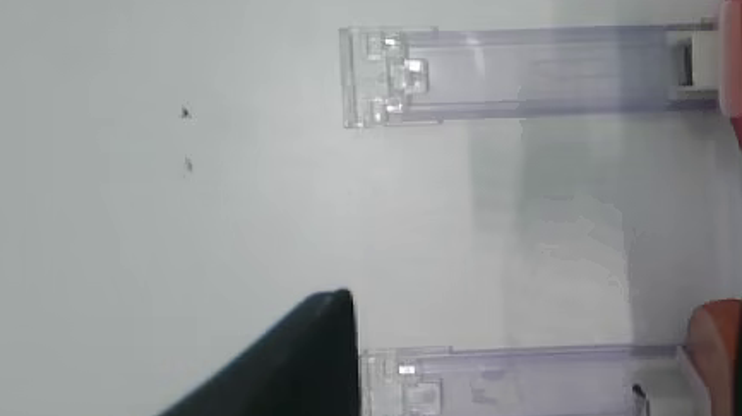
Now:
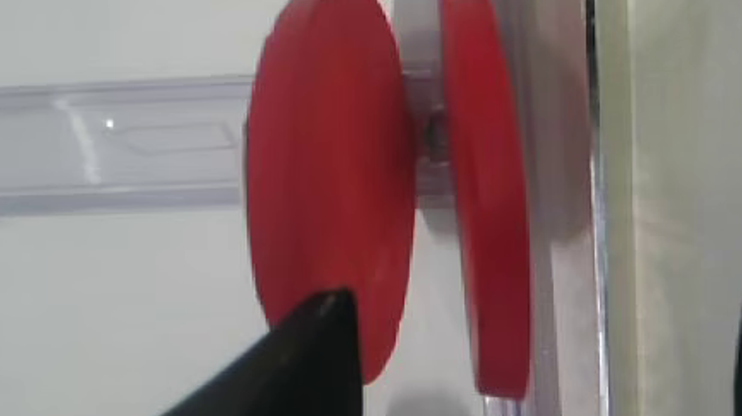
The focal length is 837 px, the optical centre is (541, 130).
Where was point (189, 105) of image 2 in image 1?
[584, 42]
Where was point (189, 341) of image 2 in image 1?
[558, 217]
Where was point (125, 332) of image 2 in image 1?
[512, 211]
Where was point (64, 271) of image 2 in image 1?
[475, 163]
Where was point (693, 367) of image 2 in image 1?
out of view
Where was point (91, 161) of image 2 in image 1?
[510, 81]
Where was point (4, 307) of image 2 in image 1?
[425, 192]
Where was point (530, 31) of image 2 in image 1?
out of view
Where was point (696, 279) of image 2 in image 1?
out of view
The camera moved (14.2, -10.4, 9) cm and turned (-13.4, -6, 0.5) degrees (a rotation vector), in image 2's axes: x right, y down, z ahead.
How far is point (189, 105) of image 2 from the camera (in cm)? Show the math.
Match in image 1: (584, 42)
Lens distortion: small
Corrected for the turn = (584, 42) rotated by (13.4, 6, -0.5) degrees = (676, -168)
Shift in x = 676 - 189 = 487 px
Pixels from centre = 676 - 541 = 135 px
Depth = (focal length * move right - pixels from centre * move ahead) / shift = (837 * 14.2 - 135 * 9) / 487 = (11885.4 - 1215) / 487 = 10670.4 / 487 = 21.9 cm
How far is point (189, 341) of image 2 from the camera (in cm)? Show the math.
Match in image 1: (558, 217)
Lens distortion: small
Corrected for the turn = (558, 217) rotated by (13.4, 6, -0.5) degrees = (647, 20)
Shift in x = 647 - 189 = 458 px
Pixels from centre = 647 - 541 = 106 px
Depth = (focal length * move right - pixels from centre * move ahead) / shift = (837 * 14.2 - 106 * 9) / 458 = (11885.4 - 954) / 458 = 10931.4 / 458 = 23.9 cm
